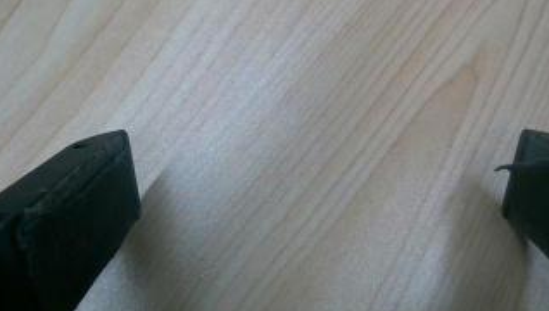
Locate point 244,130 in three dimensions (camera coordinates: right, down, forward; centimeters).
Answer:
(-0.8, -0.7, 10.4)

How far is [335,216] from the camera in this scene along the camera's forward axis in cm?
9.4

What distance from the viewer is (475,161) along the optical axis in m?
0.098

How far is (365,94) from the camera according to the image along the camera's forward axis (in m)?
0.107

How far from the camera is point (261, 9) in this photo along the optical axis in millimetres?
120

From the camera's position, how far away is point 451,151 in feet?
0.326

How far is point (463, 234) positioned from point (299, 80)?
6.1cm

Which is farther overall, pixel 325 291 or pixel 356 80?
pixel 356 80

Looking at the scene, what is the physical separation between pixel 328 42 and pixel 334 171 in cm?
4.2

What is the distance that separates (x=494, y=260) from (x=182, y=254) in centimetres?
7.6

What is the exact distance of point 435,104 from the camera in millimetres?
105

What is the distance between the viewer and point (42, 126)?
0.353 feet

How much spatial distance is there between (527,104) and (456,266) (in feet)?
0.174

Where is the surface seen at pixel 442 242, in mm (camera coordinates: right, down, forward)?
(42, 22, 91)

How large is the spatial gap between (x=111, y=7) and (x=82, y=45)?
0.016 metres

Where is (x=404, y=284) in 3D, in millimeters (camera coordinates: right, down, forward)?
(31, 31, 88)

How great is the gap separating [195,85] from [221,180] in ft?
0.100

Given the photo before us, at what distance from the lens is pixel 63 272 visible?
0.201ft

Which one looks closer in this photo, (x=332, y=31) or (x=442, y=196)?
(x=442, y=196)

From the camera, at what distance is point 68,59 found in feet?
0.380
